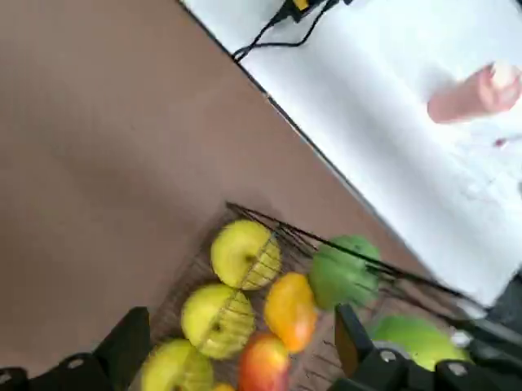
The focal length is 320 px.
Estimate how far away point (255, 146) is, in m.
0.582
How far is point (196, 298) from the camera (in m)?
0.500
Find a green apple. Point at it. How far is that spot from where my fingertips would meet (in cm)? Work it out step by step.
Where the fingertips would meet: pixel (244, 307), depth ~ 15.6 cm
Green apple: pixel (216, 313), depth ~ 47.3 cm
Ahead = object depth - fingertip depth = 47.3 - 15.6 = 31.7 cm
Right of the fingertips ~ -6.0 cm
Down from the fingertips ~ 12.0 cm
Straight-line distance = sqrt(ahead**2 + right**2 + down**2) = sqrt(31.7**2 + (-6.0)**2 + 12.0**2) = 34.4 cm
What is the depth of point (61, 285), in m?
0.508
